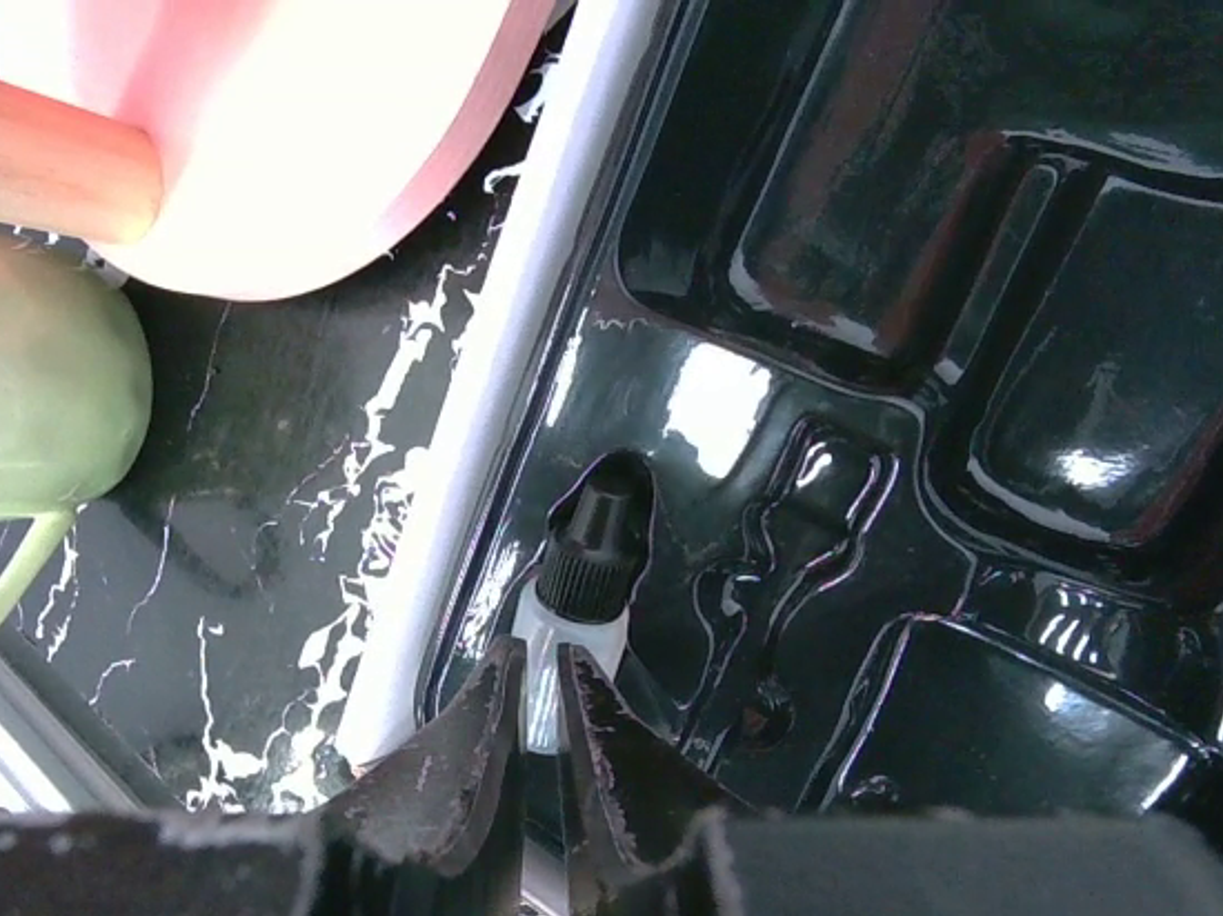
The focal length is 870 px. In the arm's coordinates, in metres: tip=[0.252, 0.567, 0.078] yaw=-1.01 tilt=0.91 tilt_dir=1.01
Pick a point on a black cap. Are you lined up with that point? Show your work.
Black cap: at (583, 583)
Spot straight below the gripper: (536, 656)
Error right in the image ≈ 0.007 m
Error up in the image ≈ 0.013 m
Image right, in the arm's axes = (cos(yaw), sin(yaw)) = (cos(-1.01), sin(-1.01)) = (0.532, -0.847)
Image up, in the arm's axes = (-sin(yaw), cos(yaw)) = (0.847, 0.532)
Move = error right × image right + error up × image up = 0.007 × (0.532, -0.847) + 0.013 × (0.847, 0.532) = (0.015, 0.001) m
Goal = tip + move = (0.252, 0.567) + (0.015, 0.001) = (0.267, 0.568) m
Length of the move = √(0.015² + 0.001²) = 0.015 m
Lined up (within 0.02 m)? 0.015 < 0.02, so yes
